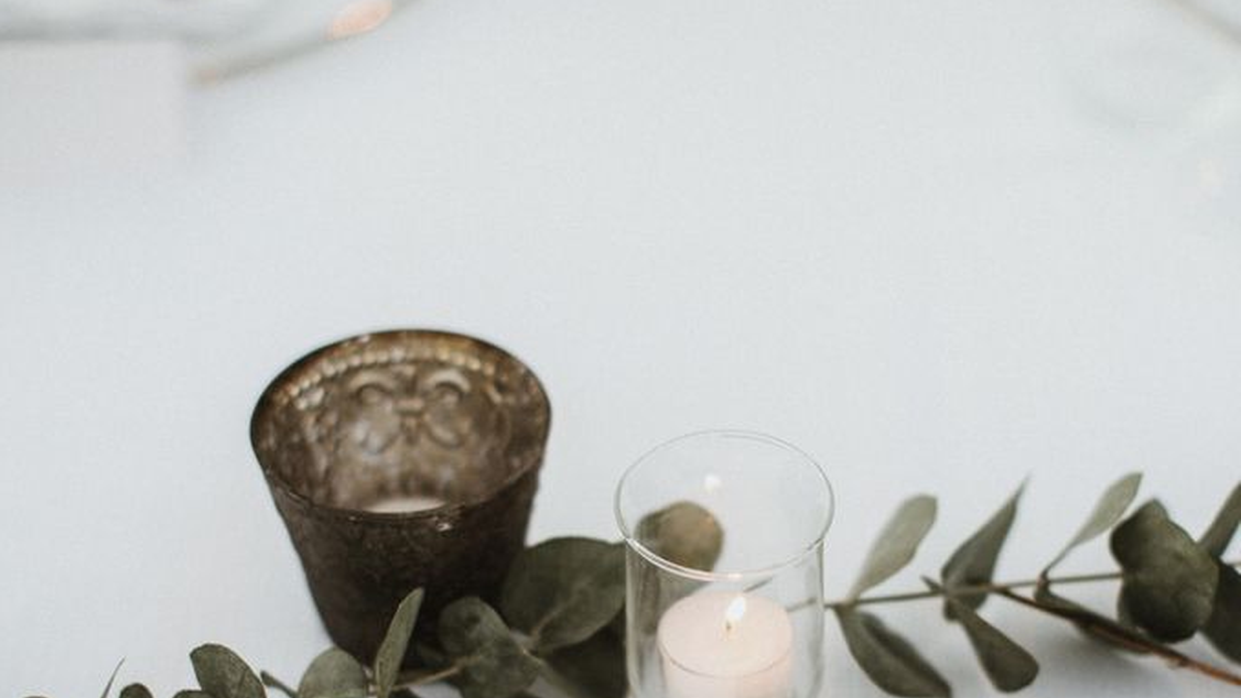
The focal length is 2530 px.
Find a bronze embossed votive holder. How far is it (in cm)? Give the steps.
Location: (401, 471)
Endpoints: (335, 640), (453, 336)
Size in pixels = sqrt((453 - 335)^2 + (640 - 336)^2) = 326 px
Physical size: about 8.8 cm
Depth = focal length * physical size / size in pixels = 2530 * 8.8 / 326 = 68.3 cm
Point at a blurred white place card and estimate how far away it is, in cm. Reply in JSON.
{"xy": [43, 110], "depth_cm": 87.0}
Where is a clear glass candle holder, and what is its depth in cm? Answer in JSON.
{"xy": [731, 599], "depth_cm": 62.9}
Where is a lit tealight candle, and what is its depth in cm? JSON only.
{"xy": [727, 664], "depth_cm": 62.2}
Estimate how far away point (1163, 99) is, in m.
0.880
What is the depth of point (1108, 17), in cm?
92.9
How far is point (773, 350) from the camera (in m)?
0.783
